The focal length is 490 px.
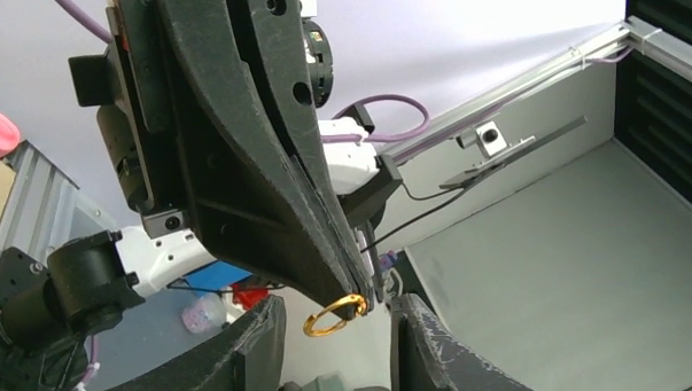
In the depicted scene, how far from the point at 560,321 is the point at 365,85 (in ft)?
8.614

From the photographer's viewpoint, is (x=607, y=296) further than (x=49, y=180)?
Yes

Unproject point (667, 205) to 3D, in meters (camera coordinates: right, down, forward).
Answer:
(2.078, 0.065, 3.065)

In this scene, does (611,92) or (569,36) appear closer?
(569,36)

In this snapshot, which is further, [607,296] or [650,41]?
[607,296]

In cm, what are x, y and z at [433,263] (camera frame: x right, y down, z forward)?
(61.8, 47.8, 343.1)

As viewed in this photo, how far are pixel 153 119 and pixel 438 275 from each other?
3305 millimetres

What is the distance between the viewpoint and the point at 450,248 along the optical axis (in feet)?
11.296

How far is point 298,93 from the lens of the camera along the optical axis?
0.619 feet

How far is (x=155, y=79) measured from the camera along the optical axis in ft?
0.593

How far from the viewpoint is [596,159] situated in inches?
135.88

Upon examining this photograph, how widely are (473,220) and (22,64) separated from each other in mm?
3187

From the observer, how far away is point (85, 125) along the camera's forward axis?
2.333ft

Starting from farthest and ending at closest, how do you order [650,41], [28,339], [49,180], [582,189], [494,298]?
[582,189]
[494,298]
[650,41]
[49,180]
[28,339]

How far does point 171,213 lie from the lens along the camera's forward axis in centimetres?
20.5

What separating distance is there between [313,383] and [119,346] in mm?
1864

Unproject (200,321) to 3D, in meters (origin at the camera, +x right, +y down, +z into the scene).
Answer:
(-0.259, 0.226, 0.883)

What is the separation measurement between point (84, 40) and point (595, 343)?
9.654 ft

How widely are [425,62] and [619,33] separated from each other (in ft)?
1.127

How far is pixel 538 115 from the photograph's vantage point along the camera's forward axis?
3130mm

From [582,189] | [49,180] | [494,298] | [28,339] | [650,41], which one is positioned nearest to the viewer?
[28,339]

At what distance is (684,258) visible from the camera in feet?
9.296

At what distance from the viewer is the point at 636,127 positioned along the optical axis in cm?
325.2
